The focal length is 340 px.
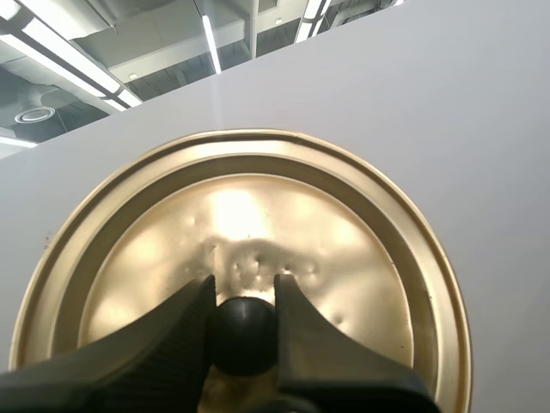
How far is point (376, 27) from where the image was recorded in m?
0.41

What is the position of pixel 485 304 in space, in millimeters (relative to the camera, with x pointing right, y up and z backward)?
(171, -85, -276)

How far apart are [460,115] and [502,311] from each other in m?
0.20

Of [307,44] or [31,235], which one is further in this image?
[307,44]

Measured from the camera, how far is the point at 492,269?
0.942ft

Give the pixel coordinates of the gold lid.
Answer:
(343, 249)

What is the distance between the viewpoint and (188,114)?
14.10 inches

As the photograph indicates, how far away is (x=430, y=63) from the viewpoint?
385 millimetres

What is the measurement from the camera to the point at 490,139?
341 millimetres

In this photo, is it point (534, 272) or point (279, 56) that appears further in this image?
point (279, 56)

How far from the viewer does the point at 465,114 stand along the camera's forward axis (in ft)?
1.16

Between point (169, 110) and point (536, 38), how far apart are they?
1.423ft

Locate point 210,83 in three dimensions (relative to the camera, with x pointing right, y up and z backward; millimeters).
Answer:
(-77, 134, -379)

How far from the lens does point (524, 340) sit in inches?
10.41

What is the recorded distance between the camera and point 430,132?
347 mm

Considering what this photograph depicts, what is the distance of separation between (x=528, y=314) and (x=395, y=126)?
206 mm

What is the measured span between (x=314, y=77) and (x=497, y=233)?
246mm
